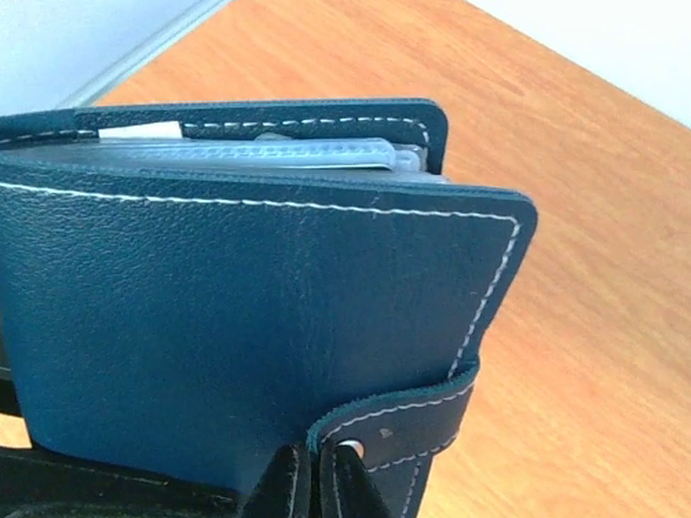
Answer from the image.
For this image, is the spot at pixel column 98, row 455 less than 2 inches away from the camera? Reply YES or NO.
NO
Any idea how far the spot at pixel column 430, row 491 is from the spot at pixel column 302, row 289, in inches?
Somewhere around 13.7 inches.
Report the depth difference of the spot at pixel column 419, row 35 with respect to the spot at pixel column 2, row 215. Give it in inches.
20.0 inches farther.
